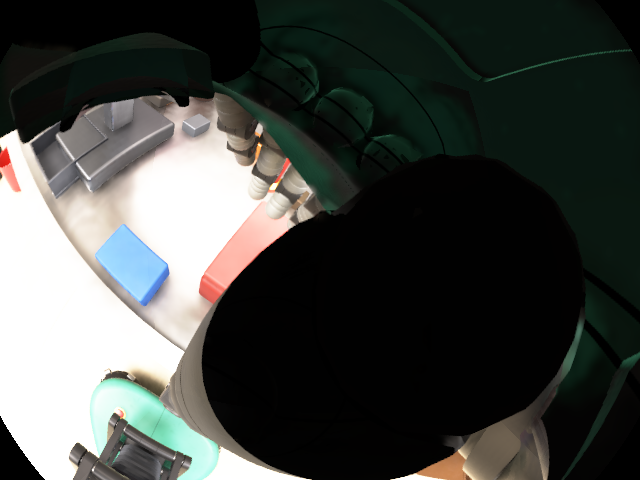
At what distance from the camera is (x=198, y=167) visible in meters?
0.340

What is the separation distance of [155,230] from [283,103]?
0.994 ft

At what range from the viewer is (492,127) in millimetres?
26

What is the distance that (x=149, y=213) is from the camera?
0.258m

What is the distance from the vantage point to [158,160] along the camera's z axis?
0.977 feet

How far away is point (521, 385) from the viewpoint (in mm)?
10

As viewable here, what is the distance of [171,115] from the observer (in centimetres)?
35.1

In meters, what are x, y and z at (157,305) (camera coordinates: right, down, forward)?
(-0.206, 0.083, 0.217)

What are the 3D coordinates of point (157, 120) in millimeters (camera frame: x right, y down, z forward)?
(-302, -222, 288)

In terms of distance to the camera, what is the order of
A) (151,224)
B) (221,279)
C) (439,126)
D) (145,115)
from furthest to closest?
1. (145,115)
2. (151,224)
3. (221,279)
4. (439,126)

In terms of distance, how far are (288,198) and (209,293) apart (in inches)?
6.77

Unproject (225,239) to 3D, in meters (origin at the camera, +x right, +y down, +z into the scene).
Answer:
(-0.144, -0.001, 0.314)

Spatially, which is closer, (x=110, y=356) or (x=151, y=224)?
(x=151, y=224)

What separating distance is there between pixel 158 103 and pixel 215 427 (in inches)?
22.38

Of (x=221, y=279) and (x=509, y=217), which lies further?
(x=221, y=279)

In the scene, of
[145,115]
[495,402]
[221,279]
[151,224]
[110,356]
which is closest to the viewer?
[495,402]

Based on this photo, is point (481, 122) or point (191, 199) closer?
point (481, 122)

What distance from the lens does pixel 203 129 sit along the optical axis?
37.1cm

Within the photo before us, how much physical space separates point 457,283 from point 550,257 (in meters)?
0.012

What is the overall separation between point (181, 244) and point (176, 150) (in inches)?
7.71

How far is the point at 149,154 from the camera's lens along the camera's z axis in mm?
291

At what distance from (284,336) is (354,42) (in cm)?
6.9

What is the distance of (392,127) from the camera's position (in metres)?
0.060
